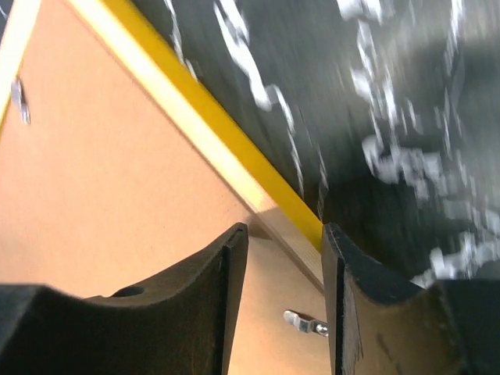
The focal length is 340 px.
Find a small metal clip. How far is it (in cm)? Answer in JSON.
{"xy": [17, 86], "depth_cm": 20.0}
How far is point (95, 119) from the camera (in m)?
0.188
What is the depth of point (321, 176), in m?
0.158
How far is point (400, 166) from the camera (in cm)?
14.4
